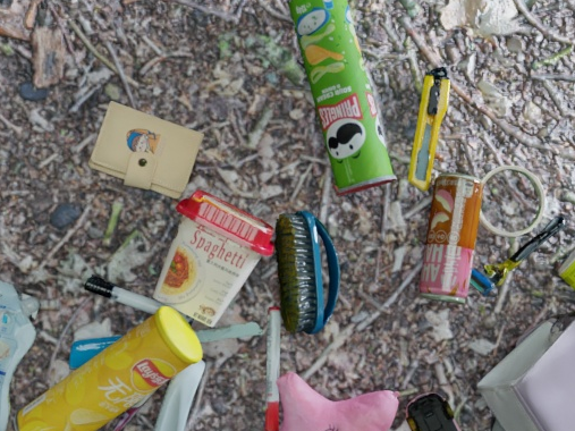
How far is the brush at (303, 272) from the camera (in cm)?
120.2
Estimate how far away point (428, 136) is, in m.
1.232
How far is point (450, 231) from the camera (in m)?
1.188
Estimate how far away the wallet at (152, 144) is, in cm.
120.2
